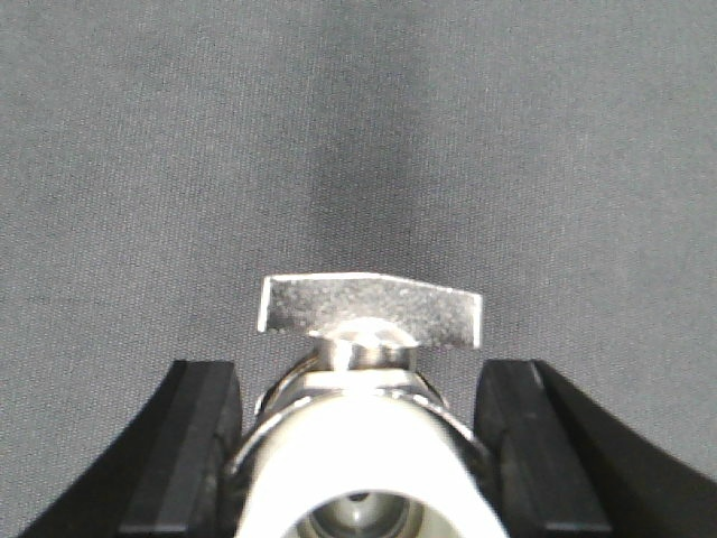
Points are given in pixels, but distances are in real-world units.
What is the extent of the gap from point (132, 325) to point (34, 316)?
0.164 ft

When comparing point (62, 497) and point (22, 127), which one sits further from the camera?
point (22, 127)

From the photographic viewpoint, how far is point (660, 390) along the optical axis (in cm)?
30.2

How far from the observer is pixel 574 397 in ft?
0.31

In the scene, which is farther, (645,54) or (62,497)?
(645,54)

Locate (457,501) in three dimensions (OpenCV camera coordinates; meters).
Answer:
(0.014, 0.036, 0.081)

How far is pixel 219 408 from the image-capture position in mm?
94

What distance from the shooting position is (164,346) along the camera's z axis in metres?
0.29

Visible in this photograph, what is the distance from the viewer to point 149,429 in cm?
8.8

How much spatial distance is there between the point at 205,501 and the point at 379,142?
0.843 feet

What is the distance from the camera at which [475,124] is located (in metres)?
0.32

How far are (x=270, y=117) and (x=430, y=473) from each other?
25.9 centimetres

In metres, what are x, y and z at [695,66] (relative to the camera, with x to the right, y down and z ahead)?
(0.199, -0.109, 0.331)

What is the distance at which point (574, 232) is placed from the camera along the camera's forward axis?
312 millimetres

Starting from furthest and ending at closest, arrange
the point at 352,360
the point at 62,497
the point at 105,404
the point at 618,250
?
1. the point at 618,250
2. the point at 105,404
3. the point at 352,360
4. the point at 62,497

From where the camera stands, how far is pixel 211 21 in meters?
0.32

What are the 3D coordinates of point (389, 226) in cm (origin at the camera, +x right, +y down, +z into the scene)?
(1.7, -1.3, 30.8)

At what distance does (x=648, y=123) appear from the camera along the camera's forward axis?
1.065ft

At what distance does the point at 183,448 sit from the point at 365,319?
0.133 ft

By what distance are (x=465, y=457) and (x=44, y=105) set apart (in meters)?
0.30

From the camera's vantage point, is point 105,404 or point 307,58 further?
point 307,58

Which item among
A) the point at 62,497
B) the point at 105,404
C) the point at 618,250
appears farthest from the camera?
the point at 618,250

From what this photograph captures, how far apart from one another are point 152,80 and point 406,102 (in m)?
0.14
